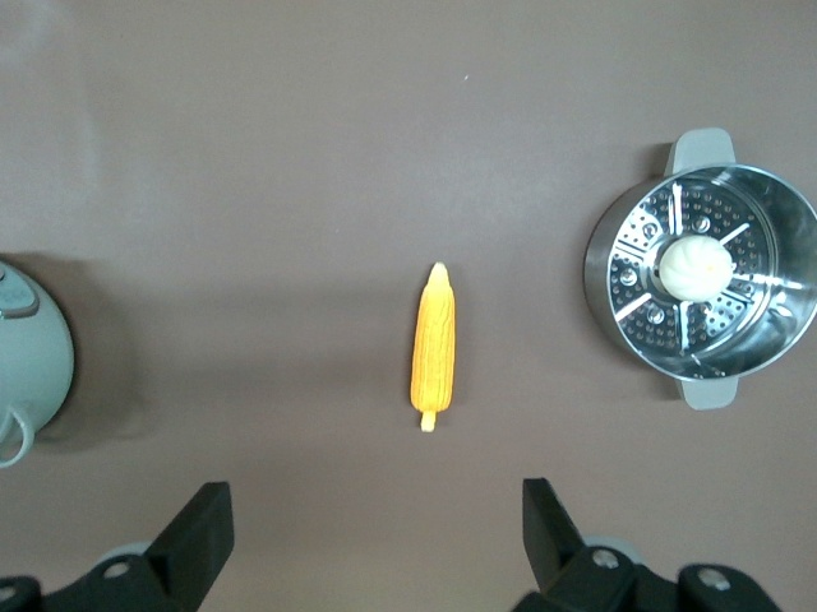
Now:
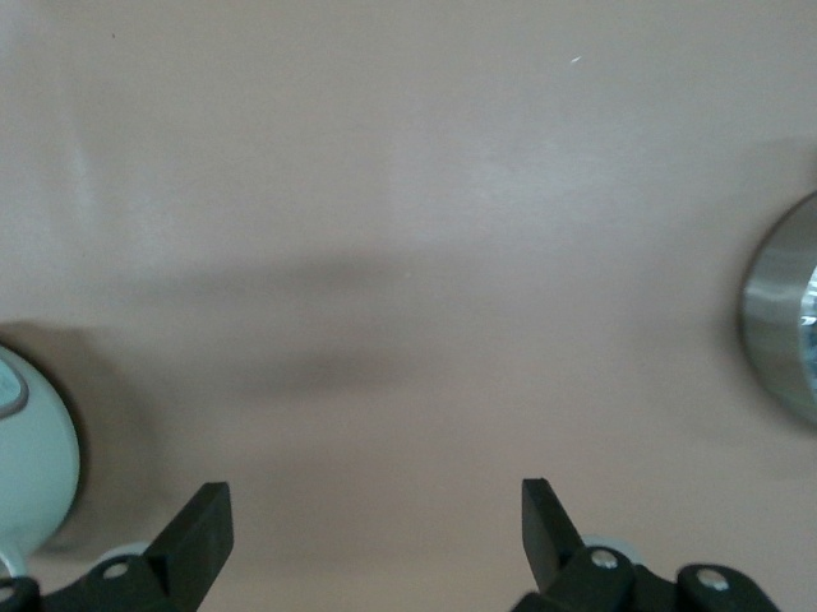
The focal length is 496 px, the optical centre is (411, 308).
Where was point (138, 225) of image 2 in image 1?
[132, 181]
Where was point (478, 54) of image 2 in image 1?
[395, 68]
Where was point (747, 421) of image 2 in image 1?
[589, 356]
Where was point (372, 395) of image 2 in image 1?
[307, 323]
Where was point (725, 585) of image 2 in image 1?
on the gripper
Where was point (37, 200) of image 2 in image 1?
[54, 157]
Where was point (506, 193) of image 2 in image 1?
[413, 172]
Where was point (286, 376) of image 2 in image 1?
[241, 305]
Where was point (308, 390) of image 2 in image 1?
[257, 317]
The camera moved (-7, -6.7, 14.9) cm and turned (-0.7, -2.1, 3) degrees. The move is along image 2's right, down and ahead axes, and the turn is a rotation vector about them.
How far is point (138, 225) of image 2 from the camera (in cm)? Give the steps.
In image 1: (132, 181)
Lens distortion: small
Corrected for the turn = (132, 181) rotated by (0.7, 2.1, -3) degrees = (148, 191)
Shift in y = 191 − 225 = -34 px
Pixels from centre = 191 − 308 = -117 px
Depth = (focal length × move down − pixels from centre × move ahead) ÷ shift = (496 × (-6.7) − (-117) × 14.9) ÷ (-34) = (-3323.2 − (-1743.3)) ÷ (-34) = -1579.9 ÷ (-34) = 46.5 cm
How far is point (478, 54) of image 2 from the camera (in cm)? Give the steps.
In image 1: (395, 68)
Lens distortion: small
Corrected for the turn = (395, 68) rotated by (0.7, 2.1, -3) degrees = (400, 61)
Shift in x = 400 − 478 = -78 px
Pixels from centre = 400 − 411 = -11 px
Depth = (focal length × move right − pixels from centre × move ahead) ÷ shift = (496 × (-7) − (-11) × 14.9) ÷ (-78) = (-3472 − (-163.9)) ÷ (-78) = -3308.1 ÷ (-78) = 42.4 cm
